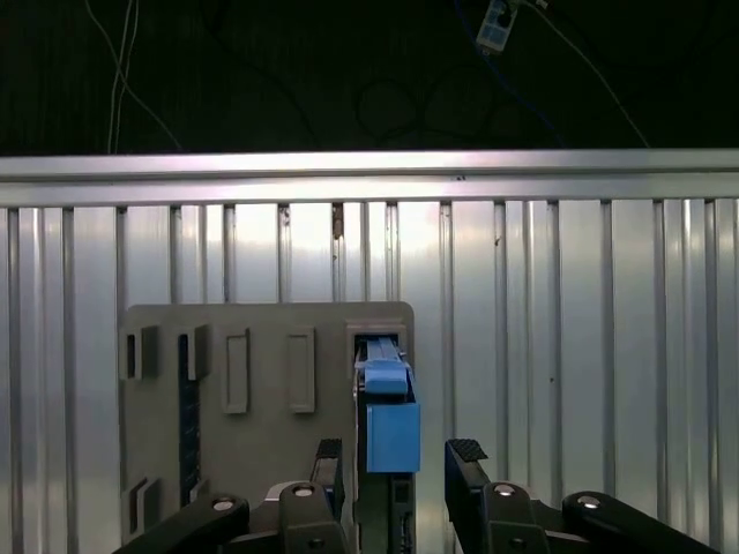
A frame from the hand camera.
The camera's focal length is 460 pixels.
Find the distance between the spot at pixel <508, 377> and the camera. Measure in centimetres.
About 33.9 centimetres

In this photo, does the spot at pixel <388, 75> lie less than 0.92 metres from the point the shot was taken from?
No

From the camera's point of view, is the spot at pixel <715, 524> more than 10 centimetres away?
Yes

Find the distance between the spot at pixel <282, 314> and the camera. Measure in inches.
About 12.9 inches

